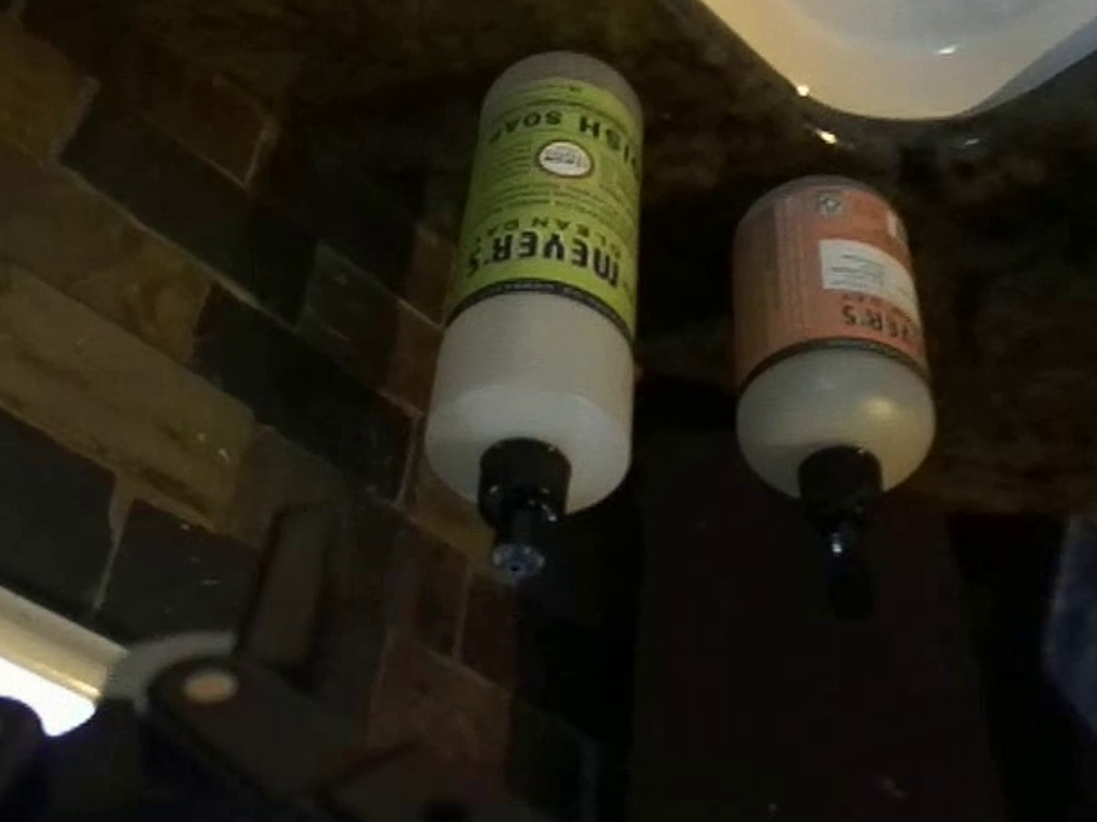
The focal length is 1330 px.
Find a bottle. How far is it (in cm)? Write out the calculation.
Location: (530, 395)
Opposite edges: (446, 313), (633, 321)
Span in pixels = √((633 − 446)² + (321 − 313)²) = 187 px
Actual span ≈ 5.8 cm
Distance = focal length × actual span ÷ span in pixels = 1330 × 5.8 ÷ 187 = 41.3 cm
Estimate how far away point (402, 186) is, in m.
0.552
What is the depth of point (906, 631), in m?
0.514
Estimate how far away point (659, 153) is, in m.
0.528
